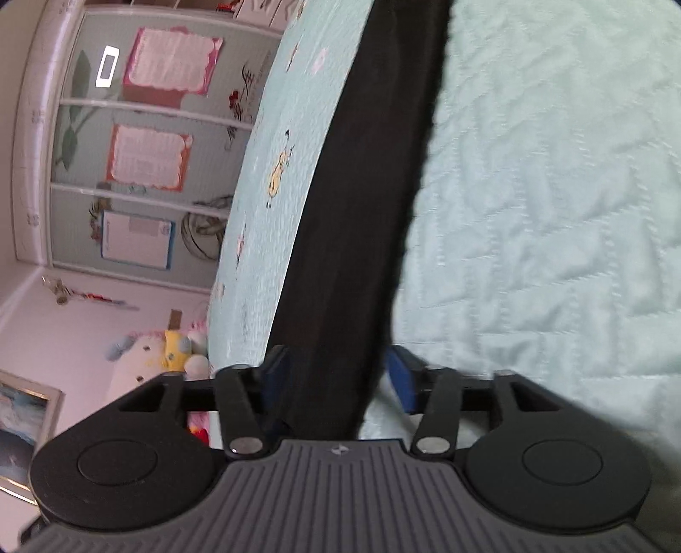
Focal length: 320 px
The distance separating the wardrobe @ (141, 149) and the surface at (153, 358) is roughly 149.2 centimetres.
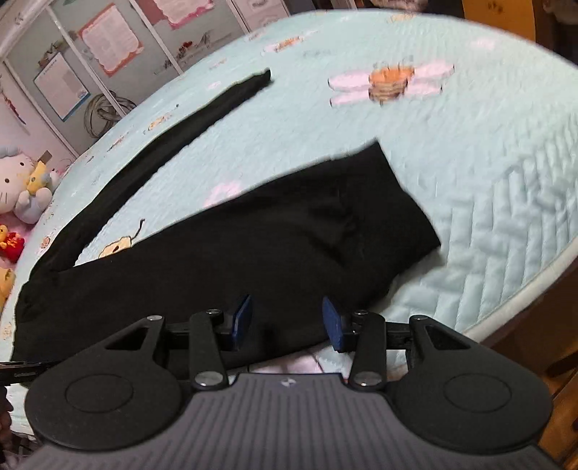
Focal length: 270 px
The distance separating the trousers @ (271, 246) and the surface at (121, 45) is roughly 257.4 centimetres.
